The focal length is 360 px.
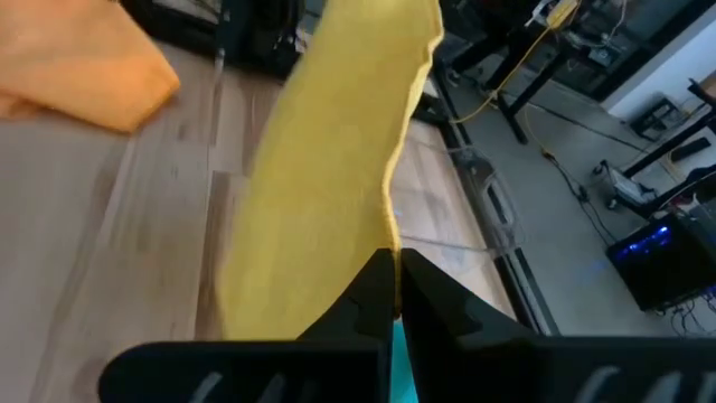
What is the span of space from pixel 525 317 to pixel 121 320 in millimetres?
470

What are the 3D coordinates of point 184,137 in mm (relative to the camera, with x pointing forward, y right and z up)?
(430, -217, 76)

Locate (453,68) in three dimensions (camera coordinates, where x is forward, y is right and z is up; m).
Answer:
(3.345, 0.811, 1.222)

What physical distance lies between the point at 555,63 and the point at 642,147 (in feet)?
9.432

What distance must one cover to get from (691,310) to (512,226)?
323.8 cm

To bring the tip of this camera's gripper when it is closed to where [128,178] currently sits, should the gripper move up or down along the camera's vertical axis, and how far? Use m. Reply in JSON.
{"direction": "up", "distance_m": 0.041}

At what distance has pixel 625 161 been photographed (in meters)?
4.199

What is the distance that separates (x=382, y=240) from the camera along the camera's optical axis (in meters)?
0.114

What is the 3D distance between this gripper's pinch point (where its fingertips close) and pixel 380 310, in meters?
0.042

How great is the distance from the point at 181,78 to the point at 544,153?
331.9 centimetres

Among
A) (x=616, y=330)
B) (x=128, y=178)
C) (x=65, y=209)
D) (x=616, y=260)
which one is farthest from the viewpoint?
(x=616, y=260)

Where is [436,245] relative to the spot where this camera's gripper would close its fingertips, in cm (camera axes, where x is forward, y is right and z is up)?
(40.1, 8.9, -4.4)

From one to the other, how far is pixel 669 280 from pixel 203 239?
3017mm

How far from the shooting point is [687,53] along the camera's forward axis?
4.358 m

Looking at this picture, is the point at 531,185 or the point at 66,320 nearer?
the point at 66,320

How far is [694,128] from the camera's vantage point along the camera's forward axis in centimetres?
309.7

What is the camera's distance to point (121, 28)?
0.438 m

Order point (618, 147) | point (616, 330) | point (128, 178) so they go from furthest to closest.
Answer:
point (618, 147)
point (616, 330)
point (128, 178)

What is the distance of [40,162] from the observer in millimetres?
323

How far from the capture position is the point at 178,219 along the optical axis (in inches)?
14.00

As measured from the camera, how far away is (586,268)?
2.452m

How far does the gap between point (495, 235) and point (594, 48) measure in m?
2.918

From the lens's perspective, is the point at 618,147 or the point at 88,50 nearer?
the point at 88,50

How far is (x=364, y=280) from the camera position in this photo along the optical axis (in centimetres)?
8.2

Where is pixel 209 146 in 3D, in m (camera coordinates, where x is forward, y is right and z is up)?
(0.440, -0.190, 0.067)

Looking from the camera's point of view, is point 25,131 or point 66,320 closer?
point 66,320

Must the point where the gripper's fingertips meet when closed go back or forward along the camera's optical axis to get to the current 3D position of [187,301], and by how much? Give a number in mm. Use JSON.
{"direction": "forward", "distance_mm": 203}
